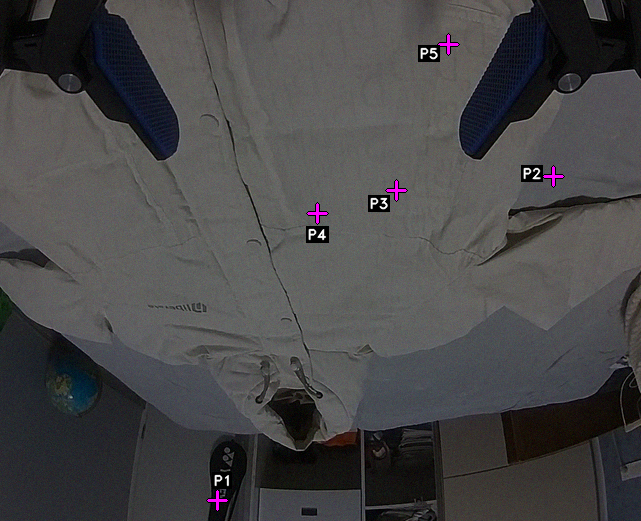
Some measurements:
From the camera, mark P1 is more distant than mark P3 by 142.2 cm.
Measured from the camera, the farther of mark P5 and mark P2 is mark P2.
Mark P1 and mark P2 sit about 228.1 cm from each other.
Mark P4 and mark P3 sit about 7.5 cm from each other.
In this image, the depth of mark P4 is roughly 30.5 cm.
